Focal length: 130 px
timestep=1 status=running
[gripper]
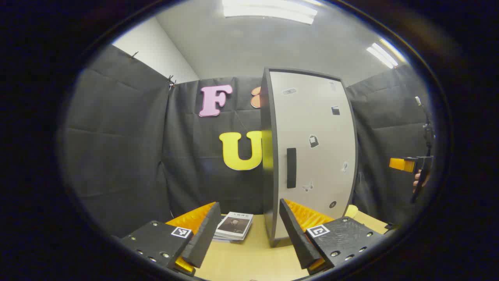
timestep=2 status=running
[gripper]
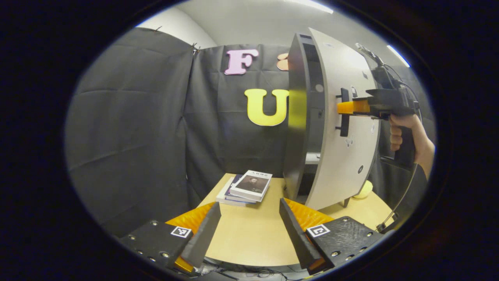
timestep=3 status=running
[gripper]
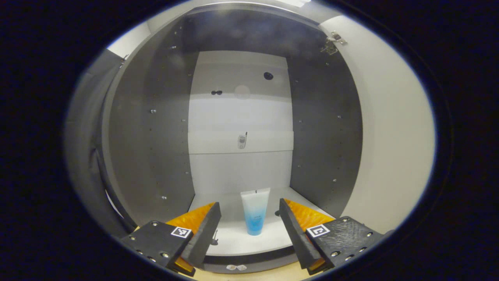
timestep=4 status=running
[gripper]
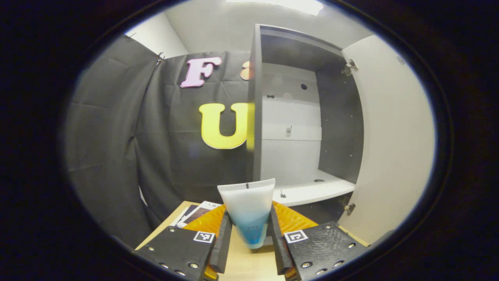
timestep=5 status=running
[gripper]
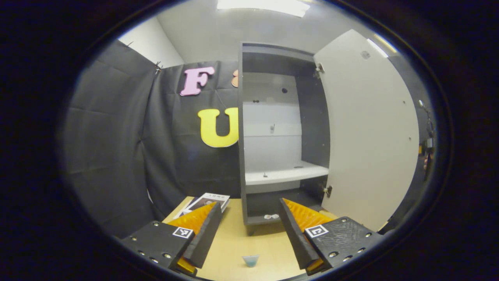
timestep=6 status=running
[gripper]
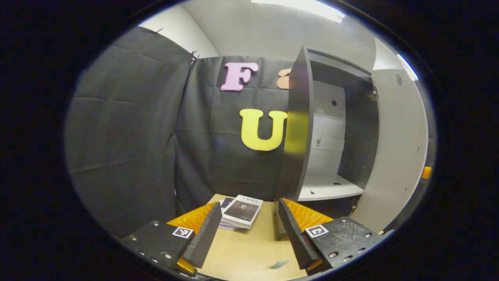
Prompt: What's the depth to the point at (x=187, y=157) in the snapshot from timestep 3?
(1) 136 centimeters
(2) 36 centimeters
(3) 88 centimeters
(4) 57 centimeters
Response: 2

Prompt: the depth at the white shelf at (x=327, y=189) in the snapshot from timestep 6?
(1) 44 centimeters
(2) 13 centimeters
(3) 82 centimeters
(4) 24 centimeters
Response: 1

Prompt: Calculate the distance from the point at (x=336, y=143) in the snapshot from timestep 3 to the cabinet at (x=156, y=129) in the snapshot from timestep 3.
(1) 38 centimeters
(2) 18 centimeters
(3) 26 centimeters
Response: 1

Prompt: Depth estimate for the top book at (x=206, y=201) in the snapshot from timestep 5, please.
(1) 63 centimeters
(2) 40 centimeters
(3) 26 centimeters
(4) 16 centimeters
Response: 1

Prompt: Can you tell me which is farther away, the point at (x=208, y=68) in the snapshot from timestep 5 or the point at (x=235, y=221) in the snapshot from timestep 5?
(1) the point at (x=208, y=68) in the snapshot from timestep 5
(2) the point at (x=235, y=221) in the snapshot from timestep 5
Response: 1

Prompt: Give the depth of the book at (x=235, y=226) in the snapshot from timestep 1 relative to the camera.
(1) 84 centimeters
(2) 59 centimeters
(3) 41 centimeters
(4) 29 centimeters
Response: 2

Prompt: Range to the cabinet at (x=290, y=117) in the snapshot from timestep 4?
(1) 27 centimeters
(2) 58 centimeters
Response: 2

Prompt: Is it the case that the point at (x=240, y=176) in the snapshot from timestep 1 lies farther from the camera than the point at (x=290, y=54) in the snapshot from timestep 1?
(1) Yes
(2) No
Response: 2

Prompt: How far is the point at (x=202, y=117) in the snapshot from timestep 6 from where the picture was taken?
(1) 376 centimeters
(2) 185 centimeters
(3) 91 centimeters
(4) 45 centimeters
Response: 3

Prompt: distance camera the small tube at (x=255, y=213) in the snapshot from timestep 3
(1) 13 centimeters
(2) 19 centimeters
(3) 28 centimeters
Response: 2

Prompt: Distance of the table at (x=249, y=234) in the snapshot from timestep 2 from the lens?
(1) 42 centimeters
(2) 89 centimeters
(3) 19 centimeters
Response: 1

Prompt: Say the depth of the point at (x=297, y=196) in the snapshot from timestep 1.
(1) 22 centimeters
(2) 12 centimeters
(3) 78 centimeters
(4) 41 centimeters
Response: 4

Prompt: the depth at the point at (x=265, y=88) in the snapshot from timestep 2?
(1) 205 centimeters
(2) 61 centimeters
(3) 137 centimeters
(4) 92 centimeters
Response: 4

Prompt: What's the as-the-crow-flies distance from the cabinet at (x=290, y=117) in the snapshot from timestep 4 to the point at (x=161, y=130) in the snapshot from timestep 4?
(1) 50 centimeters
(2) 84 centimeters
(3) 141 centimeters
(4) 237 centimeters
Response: 2

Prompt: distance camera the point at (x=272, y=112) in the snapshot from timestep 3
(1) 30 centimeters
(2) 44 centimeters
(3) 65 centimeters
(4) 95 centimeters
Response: 2

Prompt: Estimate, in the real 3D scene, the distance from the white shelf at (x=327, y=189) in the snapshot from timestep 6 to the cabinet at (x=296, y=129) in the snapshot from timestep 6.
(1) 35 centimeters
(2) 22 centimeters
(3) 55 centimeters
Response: 1

